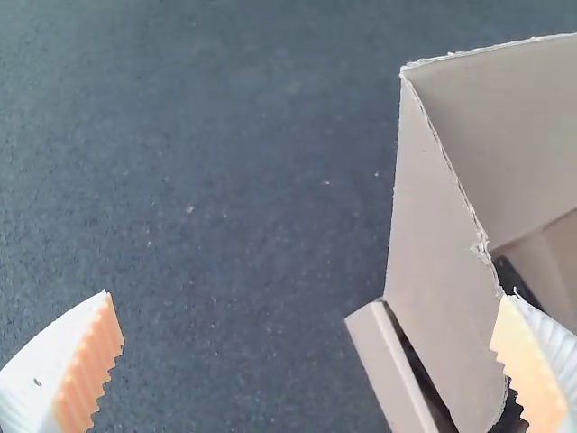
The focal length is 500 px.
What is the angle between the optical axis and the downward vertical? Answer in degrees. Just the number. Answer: 18
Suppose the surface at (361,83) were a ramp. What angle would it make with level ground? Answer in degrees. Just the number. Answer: 0
